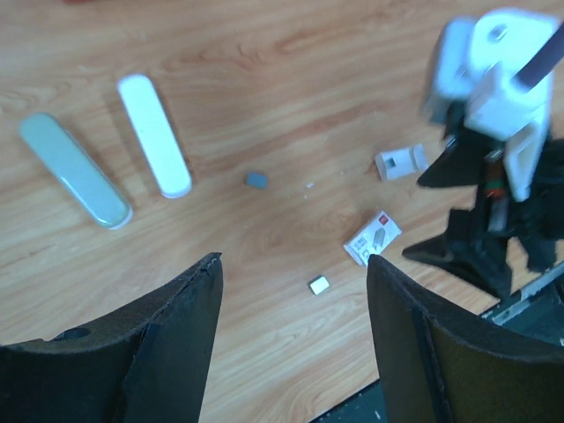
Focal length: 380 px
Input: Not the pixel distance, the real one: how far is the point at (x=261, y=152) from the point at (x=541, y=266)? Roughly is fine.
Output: 26 cm.
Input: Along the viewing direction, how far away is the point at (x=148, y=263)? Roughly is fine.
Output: 35 cm.
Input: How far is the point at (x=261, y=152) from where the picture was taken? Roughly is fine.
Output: 39 cm.
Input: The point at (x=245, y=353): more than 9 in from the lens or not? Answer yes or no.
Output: Yes.
